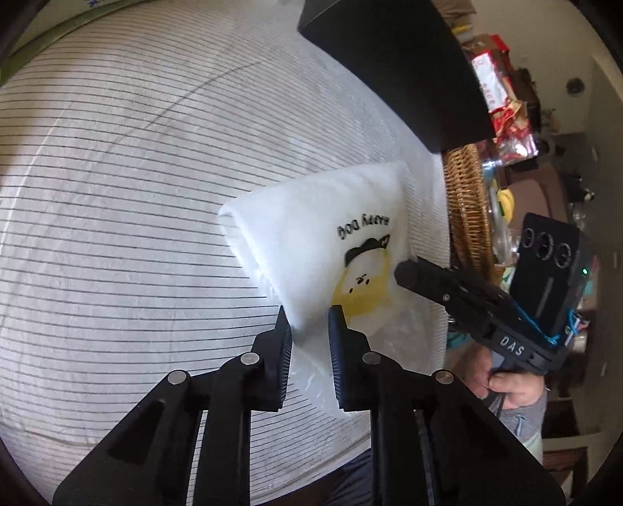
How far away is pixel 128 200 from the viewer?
0.080m

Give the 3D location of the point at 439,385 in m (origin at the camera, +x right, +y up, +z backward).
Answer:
(0.041, -0.042, -0.060)

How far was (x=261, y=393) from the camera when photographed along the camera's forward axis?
65mm

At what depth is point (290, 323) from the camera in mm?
116

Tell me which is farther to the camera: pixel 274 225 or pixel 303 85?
pixel 303 85

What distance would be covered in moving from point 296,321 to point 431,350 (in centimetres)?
23.2

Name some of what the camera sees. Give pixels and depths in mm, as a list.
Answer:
- wicker basket (465,210): 301 mm
- white plastic bag (312,222): 118 mm
- large black box (409,70): 177 mm
- striped tablecloth (117,202): 76 mm

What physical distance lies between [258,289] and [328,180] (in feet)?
0.228

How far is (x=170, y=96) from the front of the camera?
0.089m

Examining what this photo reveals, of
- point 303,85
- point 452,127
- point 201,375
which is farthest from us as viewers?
point 452,127

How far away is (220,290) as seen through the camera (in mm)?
107

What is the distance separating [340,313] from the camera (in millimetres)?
110

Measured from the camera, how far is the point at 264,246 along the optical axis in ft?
0.359

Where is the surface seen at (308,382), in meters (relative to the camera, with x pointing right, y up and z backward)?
(-0.001, -0.080, -0.134)

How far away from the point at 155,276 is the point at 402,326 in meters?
0.206

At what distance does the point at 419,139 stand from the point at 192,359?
0.354 meters

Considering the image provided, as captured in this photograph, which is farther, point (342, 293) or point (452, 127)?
point (452, 127)

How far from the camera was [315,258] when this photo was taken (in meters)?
0.119
